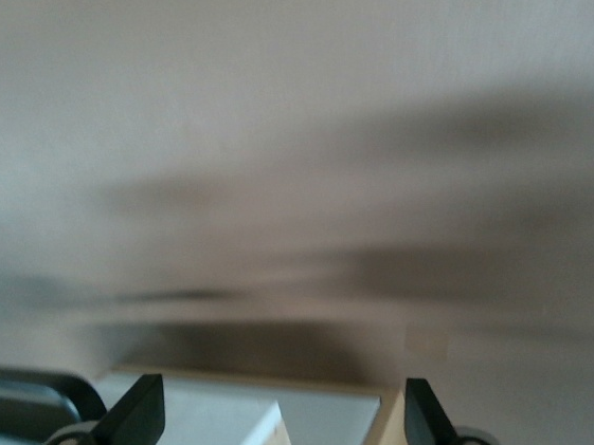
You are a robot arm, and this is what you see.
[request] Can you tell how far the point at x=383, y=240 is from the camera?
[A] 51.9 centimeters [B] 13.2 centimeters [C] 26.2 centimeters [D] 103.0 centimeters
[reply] C
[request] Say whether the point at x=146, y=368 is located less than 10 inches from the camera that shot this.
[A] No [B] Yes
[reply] A
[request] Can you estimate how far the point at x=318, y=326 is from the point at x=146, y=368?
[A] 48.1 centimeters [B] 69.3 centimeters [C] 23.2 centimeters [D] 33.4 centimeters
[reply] C
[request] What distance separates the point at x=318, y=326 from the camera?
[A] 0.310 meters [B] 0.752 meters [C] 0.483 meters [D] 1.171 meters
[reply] A
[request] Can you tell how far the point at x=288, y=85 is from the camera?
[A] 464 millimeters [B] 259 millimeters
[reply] B
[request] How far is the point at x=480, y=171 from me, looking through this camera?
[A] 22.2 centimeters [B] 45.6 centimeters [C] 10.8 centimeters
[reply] A
